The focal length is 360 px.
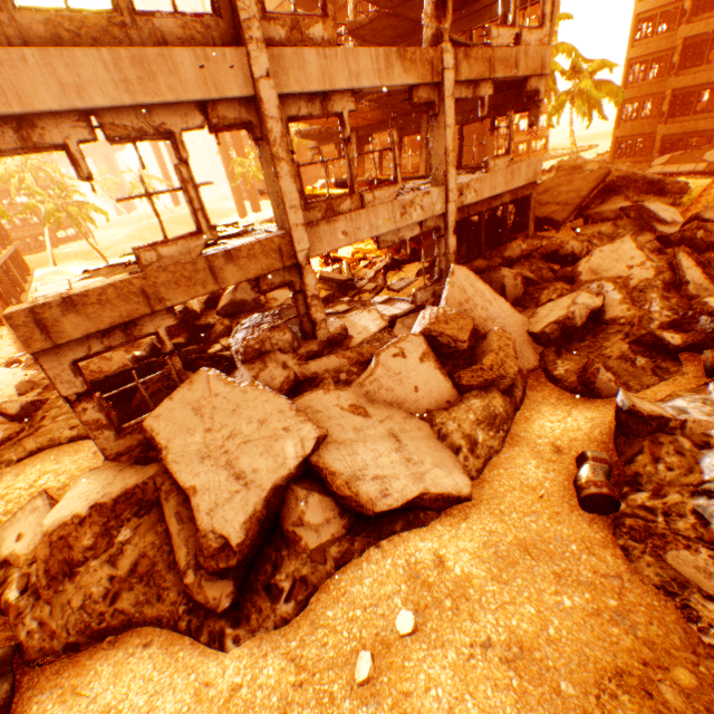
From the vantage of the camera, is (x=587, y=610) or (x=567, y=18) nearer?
(x=587, y=610)

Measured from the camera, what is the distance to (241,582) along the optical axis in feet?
16.9

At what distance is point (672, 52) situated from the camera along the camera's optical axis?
29750 millimetres

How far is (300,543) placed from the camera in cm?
526

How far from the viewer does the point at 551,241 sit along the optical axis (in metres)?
11.6

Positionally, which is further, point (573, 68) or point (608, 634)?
point (573, 68)

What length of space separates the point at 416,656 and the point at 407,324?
7674mm

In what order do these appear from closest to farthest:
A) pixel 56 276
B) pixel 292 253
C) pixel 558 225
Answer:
pixel 292 253 < pixel 558 225 < pixel 56 276

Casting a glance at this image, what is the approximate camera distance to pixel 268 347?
317 inches

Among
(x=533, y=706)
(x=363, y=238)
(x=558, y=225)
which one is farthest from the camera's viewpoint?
(x=558, y=225)

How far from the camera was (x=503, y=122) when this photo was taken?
47094 mm

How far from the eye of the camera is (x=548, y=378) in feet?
27.5

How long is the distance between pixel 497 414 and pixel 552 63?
31029 millimetres

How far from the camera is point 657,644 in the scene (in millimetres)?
4090

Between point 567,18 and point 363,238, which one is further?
point 567,18

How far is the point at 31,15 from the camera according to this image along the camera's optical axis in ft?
15.0

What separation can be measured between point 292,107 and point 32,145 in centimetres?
421

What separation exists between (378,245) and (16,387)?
483 inches

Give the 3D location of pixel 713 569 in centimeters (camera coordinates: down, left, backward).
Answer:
(261, -438, -438)

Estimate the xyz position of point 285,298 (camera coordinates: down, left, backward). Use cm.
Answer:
(-211, 259, -1285)

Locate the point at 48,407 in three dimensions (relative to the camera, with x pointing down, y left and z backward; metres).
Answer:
(1.47, 8.90, -10.30)

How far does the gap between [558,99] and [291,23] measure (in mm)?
27646

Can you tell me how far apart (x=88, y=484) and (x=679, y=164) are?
3825cm
